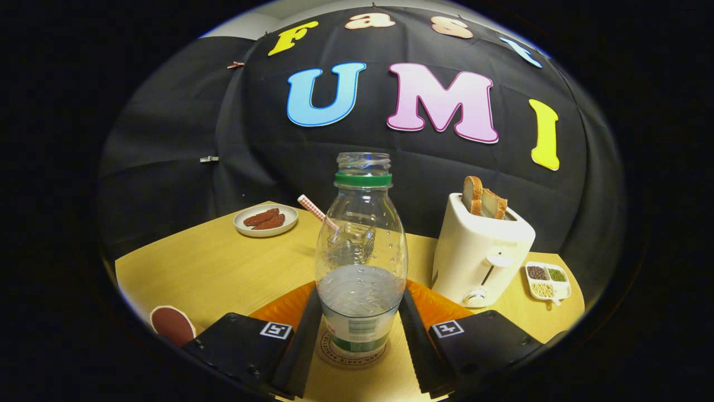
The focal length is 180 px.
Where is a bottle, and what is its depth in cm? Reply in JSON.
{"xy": [360, 250], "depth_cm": 9.6}
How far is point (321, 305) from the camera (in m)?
0.11
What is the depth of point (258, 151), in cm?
68.5
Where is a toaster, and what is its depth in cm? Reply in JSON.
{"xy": [484, 243], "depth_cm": 18.3}
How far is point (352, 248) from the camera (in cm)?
9.6
